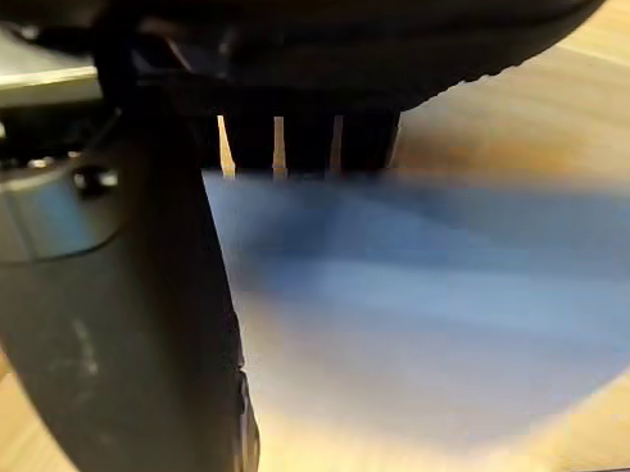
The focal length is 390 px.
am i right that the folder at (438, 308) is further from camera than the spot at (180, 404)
yep

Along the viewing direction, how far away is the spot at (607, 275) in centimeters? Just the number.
7.8

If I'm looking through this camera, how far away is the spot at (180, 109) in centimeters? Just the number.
7.7

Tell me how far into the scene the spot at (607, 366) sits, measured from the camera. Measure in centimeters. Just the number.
9.0

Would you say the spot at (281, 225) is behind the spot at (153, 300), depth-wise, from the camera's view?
yep

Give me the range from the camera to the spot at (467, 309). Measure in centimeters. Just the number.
8.4

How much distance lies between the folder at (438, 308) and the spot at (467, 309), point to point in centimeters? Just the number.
0.6

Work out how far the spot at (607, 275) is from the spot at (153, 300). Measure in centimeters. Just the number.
8.3

